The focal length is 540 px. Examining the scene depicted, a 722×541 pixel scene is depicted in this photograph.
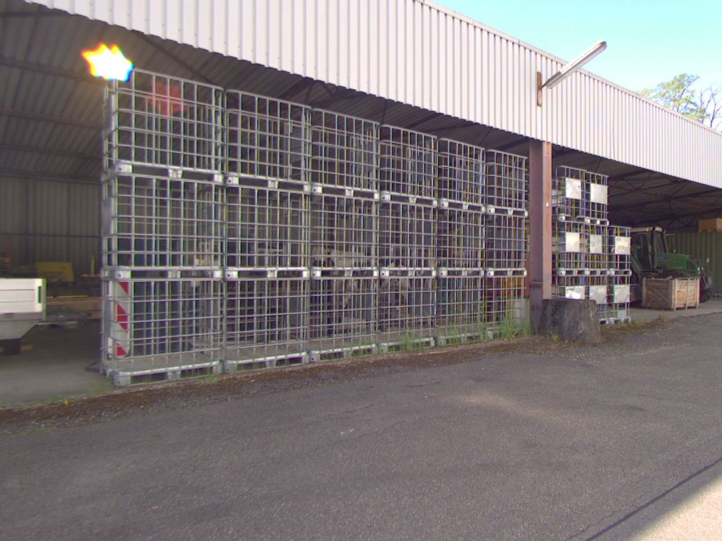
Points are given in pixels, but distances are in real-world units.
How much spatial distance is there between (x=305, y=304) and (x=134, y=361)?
259cm

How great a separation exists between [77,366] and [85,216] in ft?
43.1

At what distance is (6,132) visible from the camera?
48.0ft

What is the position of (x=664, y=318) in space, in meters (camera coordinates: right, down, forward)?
(7.92, 1.21, 13.35)

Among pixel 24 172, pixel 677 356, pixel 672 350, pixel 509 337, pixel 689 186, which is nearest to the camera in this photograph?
pixel 677 356

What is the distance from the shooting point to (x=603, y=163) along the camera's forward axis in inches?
788

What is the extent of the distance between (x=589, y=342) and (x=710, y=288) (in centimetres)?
1397

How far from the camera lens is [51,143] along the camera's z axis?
15.5m

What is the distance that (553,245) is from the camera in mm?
12861

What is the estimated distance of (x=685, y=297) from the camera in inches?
642

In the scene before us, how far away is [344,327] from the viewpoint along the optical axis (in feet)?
25.8

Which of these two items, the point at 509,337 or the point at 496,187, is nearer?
the point at 509,337

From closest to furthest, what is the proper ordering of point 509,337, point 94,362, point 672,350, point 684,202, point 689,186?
1. point 94,362
2. point 672,350
3. point 509,337
4. point 689,186
5. point 684,202

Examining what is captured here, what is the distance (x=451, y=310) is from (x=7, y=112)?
10.9m

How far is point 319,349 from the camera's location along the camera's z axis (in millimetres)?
7672

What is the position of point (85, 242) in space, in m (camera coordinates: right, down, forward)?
(-9.21, -0.92, 19.07)

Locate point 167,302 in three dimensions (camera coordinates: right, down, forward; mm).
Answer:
(-2205, 353, 6449)

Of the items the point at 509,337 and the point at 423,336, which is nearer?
the point at 423,336

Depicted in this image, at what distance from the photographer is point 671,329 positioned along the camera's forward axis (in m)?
11.5

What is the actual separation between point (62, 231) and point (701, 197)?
3040 cm

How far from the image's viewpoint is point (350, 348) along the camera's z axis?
310 inches

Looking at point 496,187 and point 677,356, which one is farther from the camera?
point 496,187

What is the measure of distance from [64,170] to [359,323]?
1420 cm
